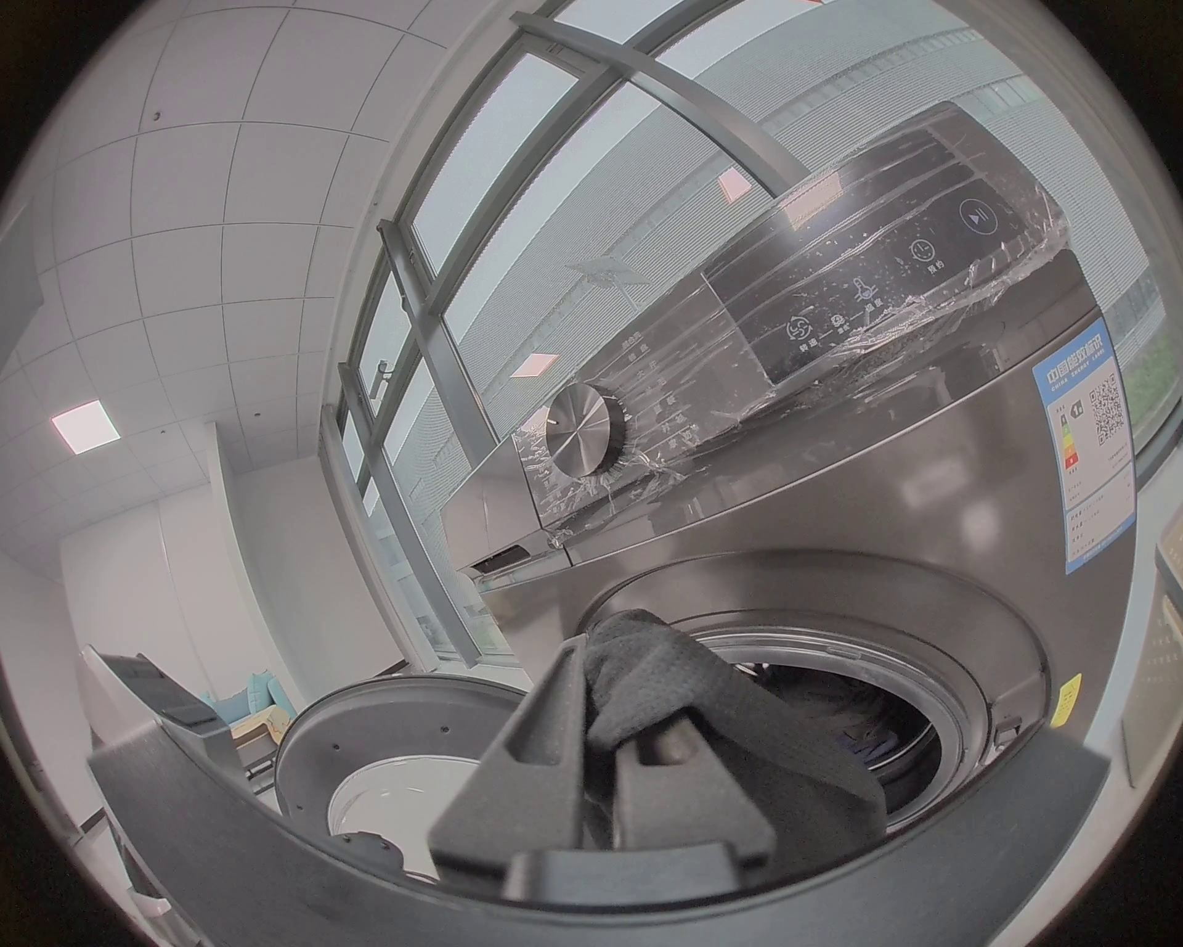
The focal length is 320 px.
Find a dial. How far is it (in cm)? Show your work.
Pixel: (581, 428)
Endpoints: (586, 381), (586, 476)
Apparent size = 476 - 381 = 95 px
Real size ≈ 6.0 cm
Distance from the camera = focal length · real size / apparent size = 320 · 6.0 / 95 = 20.2 cm
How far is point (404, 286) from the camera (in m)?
1.485
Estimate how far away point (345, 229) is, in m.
1.383
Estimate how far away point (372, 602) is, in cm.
295.7
